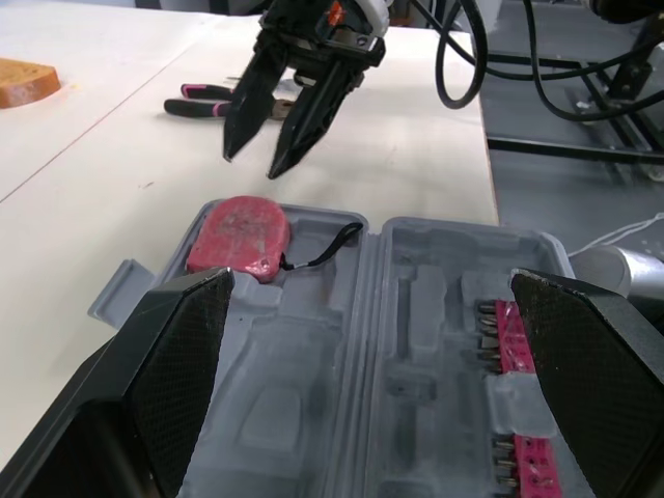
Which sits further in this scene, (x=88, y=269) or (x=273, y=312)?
(x=88, y=269)

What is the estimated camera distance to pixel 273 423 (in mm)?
191

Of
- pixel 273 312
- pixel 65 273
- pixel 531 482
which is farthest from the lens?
pixel 65 273

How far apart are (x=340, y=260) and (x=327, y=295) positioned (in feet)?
0.089

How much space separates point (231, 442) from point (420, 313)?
0.392ft

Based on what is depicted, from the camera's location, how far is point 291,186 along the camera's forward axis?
1.117 feet

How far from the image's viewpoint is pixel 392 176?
1.156 feet

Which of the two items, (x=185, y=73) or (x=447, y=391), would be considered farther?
(x=185, y=73)

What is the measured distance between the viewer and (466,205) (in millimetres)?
326

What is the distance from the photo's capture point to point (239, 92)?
0.237m

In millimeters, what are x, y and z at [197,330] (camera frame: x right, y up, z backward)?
(-26, -15, -77)

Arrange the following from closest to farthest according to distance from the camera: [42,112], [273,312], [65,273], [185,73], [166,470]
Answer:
[166,470] → [273,312] → [65,273] → [42,112] → [185,73]

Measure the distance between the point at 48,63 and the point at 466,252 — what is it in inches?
22.59

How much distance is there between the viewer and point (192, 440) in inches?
2.90

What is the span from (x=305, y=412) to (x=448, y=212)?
194mm

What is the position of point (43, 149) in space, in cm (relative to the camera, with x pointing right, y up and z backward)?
(-27.5, 9.4, -37.9)

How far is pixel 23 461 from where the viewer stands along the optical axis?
5.1 cm

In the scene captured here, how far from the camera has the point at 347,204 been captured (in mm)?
323

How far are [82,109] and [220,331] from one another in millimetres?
456

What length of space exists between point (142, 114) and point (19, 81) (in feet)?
0.447

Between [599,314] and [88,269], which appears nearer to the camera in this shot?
[599,314]

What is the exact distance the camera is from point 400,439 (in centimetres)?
18.8

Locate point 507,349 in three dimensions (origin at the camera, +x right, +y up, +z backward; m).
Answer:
(0.093, -0.053, -0.217)
